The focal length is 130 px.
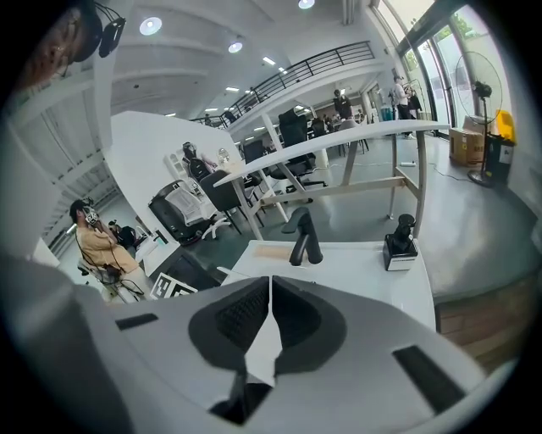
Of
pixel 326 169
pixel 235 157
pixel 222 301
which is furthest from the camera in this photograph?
pixel 235 157

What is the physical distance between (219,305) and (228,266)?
1.29 meters

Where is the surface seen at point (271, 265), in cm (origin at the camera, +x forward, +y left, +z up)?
(41.8, -0.2, -17.5)

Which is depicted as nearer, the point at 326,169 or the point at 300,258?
the point at 300,258

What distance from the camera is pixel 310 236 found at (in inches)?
11.87

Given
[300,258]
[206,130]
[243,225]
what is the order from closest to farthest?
[300,258], [243,225], [206,130]

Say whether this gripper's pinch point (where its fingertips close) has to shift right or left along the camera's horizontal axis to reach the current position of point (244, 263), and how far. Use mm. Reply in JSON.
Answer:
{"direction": "left", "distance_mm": 97}

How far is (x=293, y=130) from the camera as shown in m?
1.48

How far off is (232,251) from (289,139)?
1635mm

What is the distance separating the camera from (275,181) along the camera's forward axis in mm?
2729

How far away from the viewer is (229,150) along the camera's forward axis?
4.27 m

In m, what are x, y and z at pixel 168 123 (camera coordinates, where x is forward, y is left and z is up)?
(2.479, 2.775, 2.487)

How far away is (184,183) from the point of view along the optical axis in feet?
6.62

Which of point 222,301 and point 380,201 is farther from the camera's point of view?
point 380,201

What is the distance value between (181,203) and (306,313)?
6.339 ft

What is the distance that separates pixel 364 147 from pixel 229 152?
4188mm

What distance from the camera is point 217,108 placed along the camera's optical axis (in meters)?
5.70

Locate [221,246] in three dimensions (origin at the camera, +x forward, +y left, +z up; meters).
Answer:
(1.562, 0.635, -0.410)

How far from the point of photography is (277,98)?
406.4 centimetres

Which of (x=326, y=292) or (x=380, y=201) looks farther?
(x=380, y=201)

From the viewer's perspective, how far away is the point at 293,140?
1579 millimetres

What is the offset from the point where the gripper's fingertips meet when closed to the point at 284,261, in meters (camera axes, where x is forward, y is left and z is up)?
(0.301, -0.054, -0.103)

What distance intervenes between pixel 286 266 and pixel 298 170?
48.57 inches

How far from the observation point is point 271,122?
4.81 m

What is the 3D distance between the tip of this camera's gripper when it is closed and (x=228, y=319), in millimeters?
48

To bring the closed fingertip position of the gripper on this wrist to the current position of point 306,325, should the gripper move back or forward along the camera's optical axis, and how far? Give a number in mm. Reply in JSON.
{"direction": "back", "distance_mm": 42}

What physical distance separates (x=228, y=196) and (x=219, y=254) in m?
0.71
